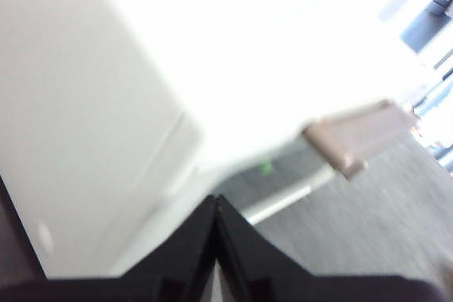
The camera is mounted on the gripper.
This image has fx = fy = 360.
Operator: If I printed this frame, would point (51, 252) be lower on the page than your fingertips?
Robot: yes
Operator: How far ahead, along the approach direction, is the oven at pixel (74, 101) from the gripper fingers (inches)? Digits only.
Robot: 2.2
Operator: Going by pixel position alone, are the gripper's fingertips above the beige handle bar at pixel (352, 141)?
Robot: no
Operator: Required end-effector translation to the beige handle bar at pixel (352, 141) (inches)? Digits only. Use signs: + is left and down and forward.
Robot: (-2.8, 0.0, 2.8)
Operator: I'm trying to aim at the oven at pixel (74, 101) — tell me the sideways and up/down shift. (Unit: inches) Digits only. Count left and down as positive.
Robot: (2.6, -1.0)
